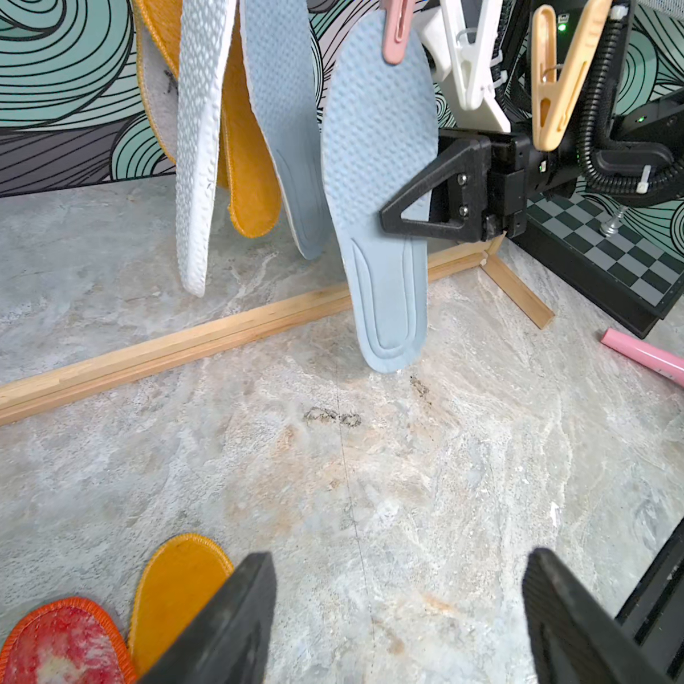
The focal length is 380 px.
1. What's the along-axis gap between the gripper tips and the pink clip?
21.0 cm.
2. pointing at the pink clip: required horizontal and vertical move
Left: 0.1 cm, up: 14.1 cm.
